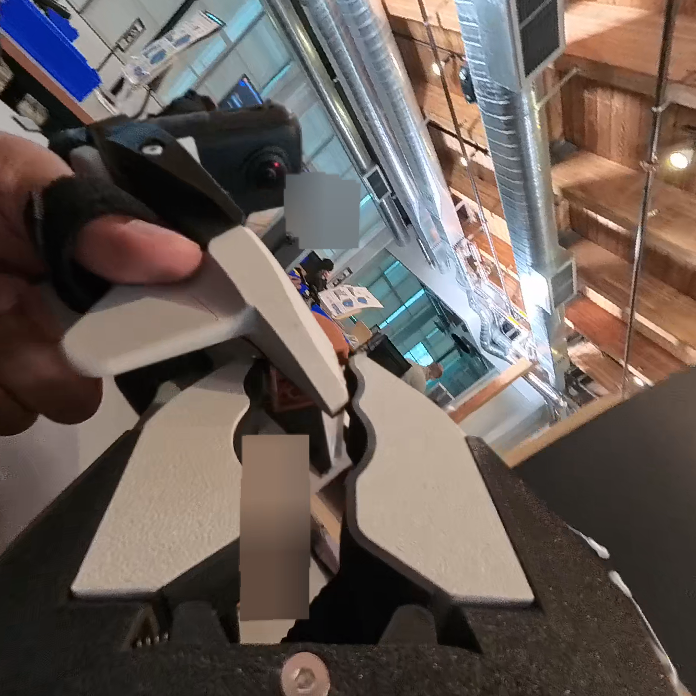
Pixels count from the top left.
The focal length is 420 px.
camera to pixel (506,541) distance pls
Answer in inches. 2.8
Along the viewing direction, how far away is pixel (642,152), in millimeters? 3746
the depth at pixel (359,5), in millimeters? 4444
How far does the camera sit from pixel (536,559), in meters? 0.069
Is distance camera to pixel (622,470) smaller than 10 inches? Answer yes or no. no
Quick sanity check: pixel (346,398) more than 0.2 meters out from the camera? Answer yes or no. no
